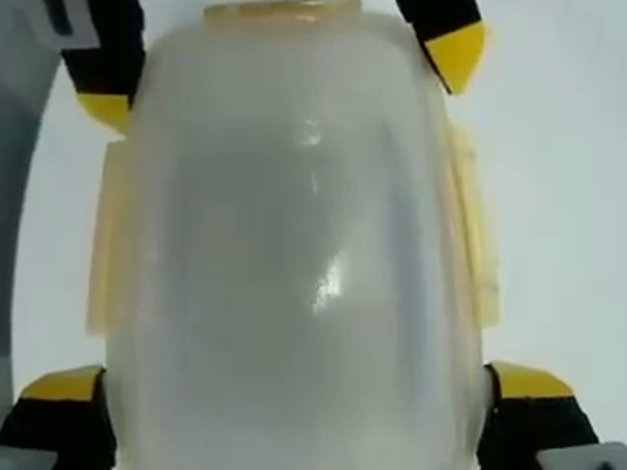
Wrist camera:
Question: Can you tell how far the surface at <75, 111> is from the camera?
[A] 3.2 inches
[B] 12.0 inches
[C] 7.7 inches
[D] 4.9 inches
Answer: [C]

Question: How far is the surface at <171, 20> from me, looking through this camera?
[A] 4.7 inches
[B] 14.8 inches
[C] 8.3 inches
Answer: [C]

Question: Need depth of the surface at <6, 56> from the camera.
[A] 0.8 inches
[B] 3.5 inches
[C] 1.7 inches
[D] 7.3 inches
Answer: [D]

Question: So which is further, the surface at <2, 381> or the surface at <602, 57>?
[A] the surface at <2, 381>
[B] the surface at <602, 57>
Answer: [B]

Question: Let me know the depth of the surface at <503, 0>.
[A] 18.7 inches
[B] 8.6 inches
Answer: [B]

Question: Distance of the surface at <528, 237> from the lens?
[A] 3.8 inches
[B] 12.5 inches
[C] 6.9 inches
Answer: [C]

